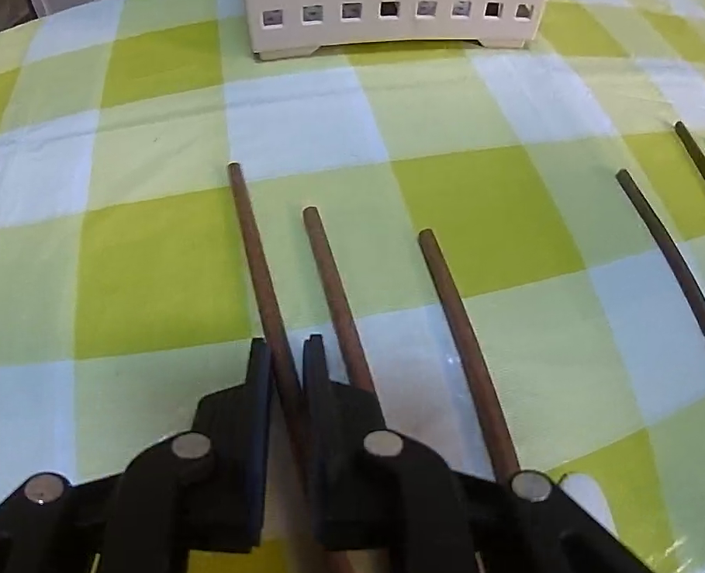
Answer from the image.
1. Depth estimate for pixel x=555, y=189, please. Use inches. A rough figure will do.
about 7 inches
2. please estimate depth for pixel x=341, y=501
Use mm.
about 73 millimetres
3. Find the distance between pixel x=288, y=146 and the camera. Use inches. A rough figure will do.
about 7 inches
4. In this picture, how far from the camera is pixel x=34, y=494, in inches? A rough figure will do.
about 2 inches
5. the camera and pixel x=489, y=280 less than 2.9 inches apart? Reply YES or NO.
NO
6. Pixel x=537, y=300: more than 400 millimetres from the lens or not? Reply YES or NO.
NO
